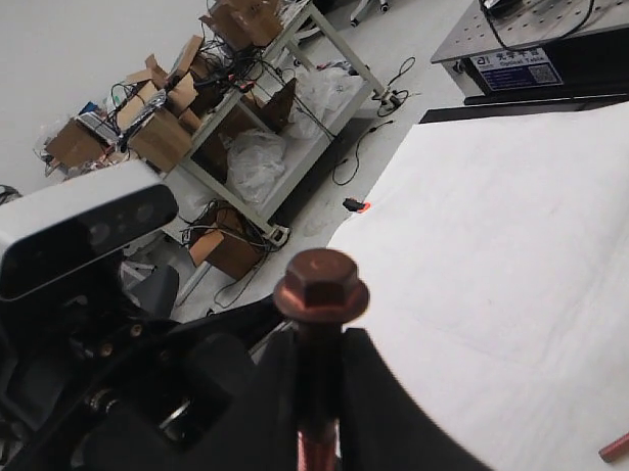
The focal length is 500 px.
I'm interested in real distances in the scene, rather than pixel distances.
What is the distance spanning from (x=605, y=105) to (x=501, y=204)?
0.162 metres

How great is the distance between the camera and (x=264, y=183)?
2573 millimetres

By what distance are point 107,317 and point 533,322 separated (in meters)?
0.366

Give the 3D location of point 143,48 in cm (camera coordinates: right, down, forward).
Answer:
(-127.9, -140.2, 376.3)

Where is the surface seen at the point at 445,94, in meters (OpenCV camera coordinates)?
(0.601, -0.648, 2.311)

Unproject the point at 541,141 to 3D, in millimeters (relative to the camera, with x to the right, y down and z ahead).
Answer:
(255, -106, 569)

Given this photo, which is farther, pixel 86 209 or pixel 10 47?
pixel 10 47

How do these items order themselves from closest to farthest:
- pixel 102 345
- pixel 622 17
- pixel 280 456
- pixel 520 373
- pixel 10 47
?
pixel 280 456
pixel 102 345
pixel 520 373
pixel 622 17
pixel 10 47

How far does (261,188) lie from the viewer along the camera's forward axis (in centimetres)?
258.4

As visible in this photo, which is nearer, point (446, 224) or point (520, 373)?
point (520, 373)

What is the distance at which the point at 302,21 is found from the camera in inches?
95.05

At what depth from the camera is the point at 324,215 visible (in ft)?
7.982

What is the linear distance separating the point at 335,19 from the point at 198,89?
7.856 feet

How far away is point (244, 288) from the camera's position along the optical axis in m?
2.575

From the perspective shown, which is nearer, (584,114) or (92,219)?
(92,219)

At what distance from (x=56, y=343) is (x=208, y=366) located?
62 mm

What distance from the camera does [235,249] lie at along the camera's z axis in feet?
8.454

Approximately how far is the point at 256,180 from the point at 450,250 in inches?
81.15

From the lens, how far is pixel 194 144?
7.419ft

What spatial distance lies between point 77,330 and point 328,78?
2663 millimetres

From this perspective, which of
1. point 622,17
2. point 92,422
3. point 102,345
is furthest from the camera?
point 622,17

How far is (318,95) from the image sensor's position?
8.731ft

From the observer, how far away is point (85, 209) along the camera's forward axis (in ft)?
0.523
